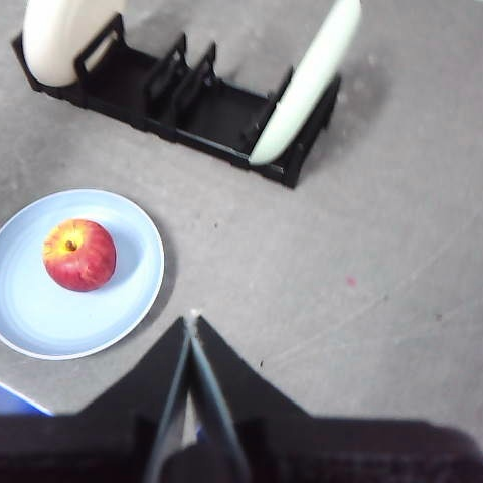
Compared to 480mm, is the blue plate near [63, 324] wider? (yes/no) No
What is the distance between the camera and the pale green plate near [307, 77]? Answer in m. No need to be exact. 0.39m
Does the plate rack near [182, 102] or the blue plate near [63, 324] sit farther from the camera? The plate rack
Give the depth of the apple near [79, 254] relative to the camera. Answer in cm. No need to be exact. 44cm
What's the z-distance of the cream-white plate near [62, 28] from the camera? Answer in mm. 503mm
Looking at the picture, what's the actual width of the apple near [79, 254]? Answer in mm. 71mm
